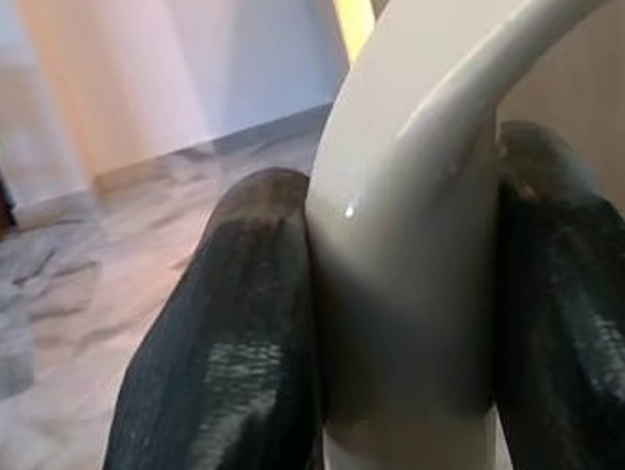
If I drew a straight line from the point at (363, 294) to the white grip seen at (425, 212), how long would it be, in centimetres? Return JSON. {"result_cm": 1.1}
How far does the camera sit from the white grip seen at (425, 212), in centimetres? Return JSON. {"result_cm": 6.8}
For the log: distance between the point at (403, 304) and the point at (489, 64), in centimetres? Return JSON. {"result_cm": 2.4}
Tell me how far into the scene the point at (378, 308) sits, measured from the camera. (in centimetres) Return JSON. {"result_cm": 7.5}
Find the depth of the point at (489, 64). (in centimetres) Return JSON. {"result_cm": 6.3}
